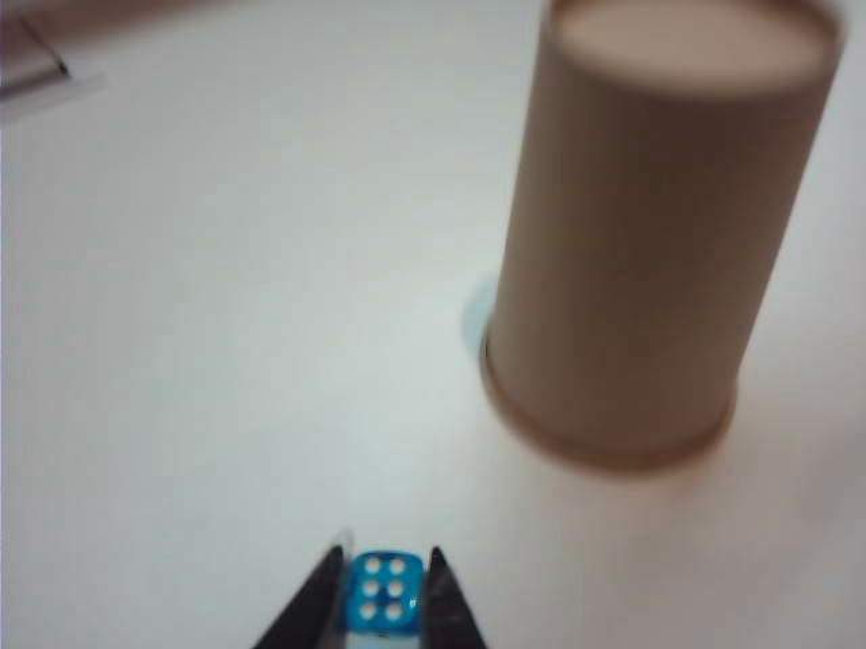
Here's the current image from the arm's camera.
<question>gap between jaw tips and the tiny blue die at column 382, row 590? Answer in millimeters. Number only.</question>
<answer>3</answer>
